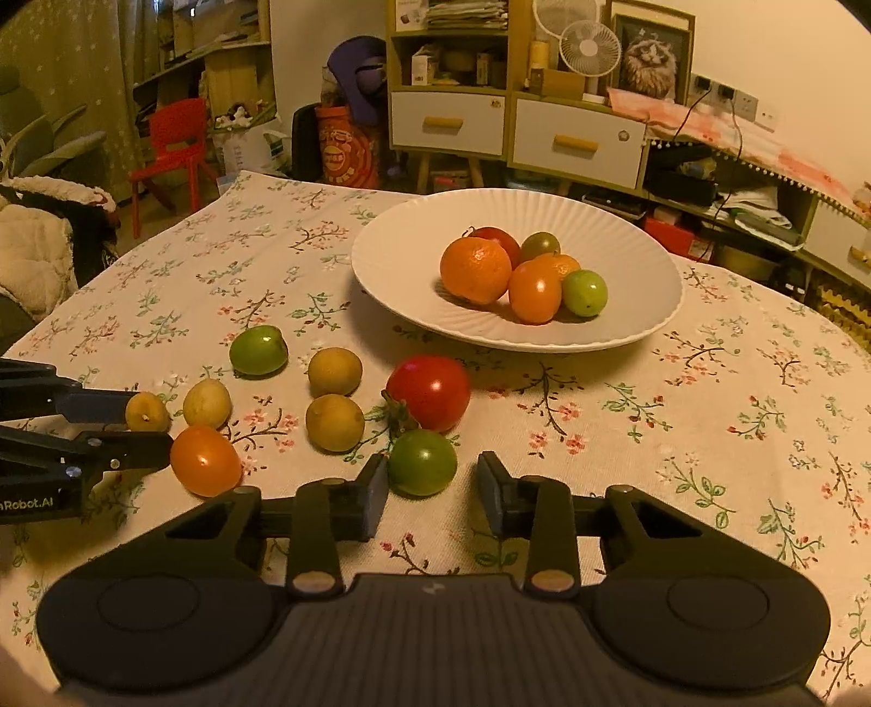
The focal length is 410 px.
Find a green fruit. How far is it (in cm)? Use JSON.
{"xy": [422, 467], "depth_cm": 15.1}
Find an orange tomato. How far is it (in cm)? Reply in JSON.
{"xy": [204, 460], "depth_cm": 15.0}
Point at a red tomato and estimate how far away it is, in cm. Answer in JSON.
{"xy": [434, 389], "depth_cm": 17.0}
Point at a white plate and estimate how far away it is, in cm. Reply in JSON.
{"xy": [397, 251], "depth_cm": 26.7}
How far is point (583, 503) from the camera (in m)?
0.092
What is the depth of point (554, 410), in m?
0.193
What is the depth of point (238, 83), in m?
1.343
